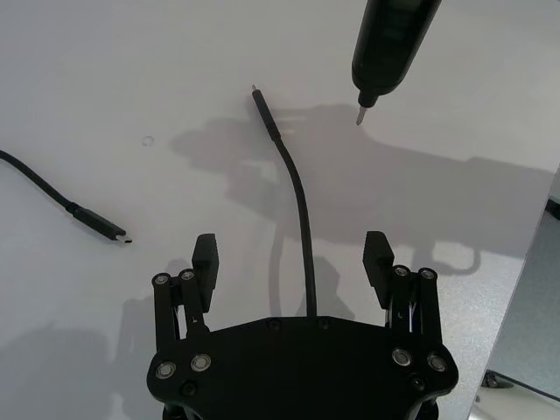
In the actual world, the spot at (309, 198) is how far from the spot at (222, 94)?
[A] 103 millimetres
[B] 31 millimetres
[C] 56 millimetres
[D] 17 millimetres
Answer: [A] 103 millimetres
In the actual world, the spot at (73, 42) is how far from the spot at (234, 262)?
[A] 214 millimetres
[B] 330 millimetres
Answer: [A] 214 millimetres
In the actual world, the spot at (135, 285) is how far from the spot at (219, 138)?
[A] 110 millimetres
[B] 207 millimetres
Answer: [A] 110 millimetres
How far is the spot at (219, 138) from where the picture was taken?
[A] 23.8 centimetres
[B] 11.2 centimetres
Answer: [A] 23.8 centimetres
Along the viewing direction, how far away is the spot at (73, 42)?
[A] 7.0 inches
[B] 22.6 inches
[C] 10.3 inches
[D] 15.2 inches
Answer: [C] 10.3 inches
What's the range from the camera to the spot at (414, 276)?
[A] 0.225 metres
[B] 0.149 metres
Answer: [B] 0.149 metres
